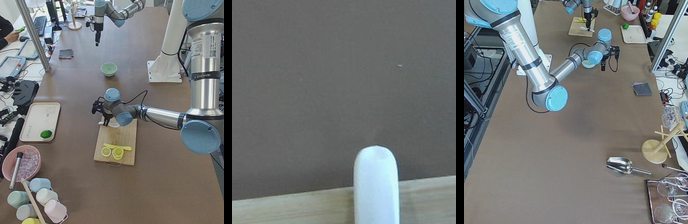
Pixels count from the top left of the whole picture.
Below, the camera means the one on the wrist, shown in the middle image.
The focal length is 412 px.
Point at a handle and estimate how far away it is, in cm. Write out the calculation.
Position in the image: (376, 213)
Opposite edges: (354, 214), (399, 214)
Span in the image = 399 - 354 = 45 px
True span ≈ 1.7 cm
Distance from the camera = focal length × true span / span in the image = 412 × 1.7 / 45 = 15.6 cm
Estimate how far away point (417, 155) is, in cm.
18.1
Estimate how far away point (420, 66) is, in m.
0.187
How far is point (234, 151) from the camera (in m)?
0.179
